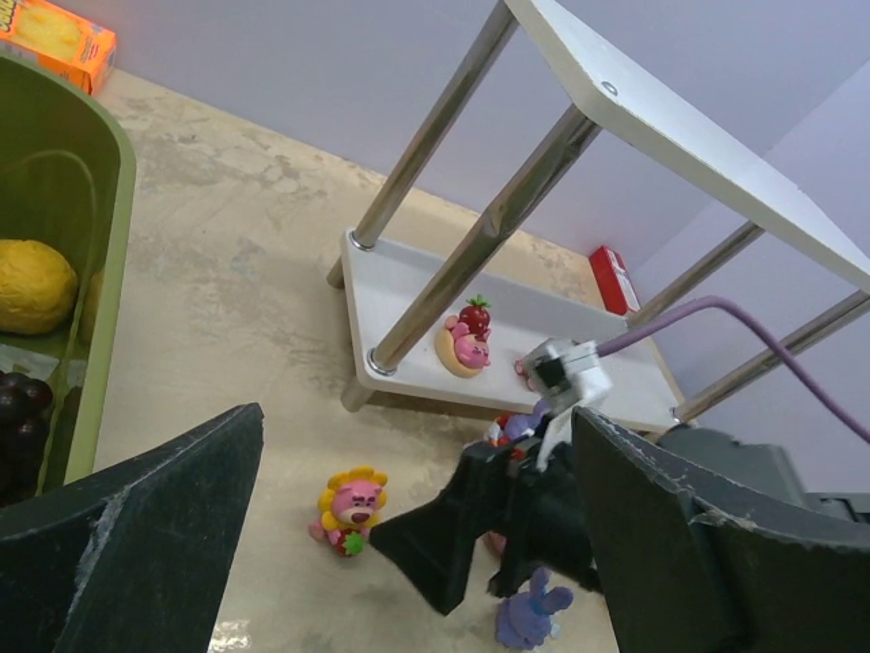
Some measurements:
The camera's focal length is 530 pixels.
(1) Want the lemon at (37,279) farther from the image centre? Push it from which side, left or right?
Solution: right
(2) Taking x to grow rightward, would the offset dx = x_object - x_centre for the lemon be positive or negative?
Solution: negative
